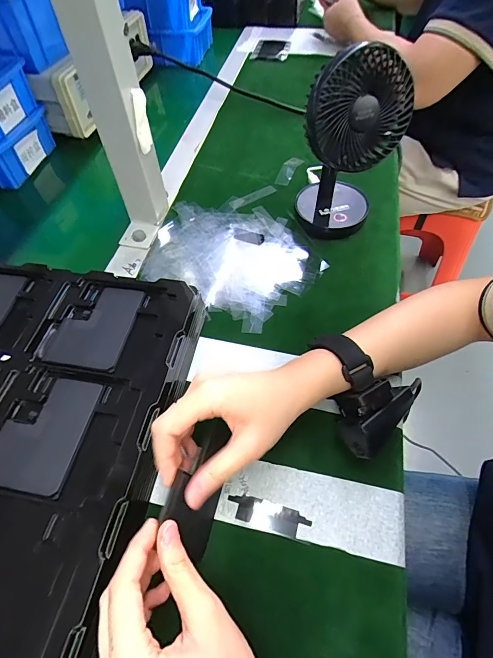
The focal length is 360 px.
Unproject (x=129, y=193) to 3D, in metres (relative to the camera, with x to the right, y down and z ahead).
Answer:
(-0.144, -0.166, 0.446)

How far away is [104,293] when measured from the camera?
370mm

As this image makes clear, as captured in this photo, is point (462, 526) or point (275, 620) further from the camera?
point (462, 526)

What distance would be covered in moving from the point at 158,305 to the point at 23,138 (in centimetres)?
40.2

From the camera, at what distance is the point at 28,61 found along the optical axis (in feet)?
1.678

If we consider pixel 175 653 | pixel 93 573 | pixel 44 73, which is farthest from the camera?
pixel 44 73

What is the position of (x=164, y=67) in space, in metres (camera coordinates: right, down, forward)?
(-0.172, -0.552, 0.769)

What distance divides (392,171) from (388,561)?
1.731ft

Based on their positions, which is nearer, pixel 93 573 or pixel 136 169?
pixel 93 573

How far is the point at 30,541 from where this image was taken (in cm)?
25.1

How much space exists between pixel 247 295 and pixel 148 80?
26.31 inches

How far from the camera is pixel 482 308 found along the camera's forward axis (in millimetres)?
346

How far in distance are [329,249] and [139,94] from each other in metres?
0.269

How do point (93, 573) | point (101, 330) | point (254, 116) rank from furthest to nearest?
1. point (254, 116)
2. point (101, 330)
3. point (93, 573)

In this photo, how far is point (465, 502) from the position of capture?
0.443 metres

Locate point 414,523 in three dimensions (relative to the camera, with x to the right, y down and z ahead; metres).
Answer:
(0.189, 0.219, 0.411)

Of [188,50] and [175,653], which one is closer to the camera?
[175,653]

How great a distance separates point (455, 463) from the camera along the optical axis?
86.4 cm

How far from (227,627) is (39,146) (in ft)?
2.160

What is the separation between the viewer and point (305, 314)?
1.295 ft

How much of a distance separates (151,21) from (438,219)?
90.6cm

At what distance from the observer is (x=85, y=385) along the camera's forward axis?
12.26 inches

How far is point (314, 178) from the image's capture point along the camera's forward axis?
51.4 centimetres
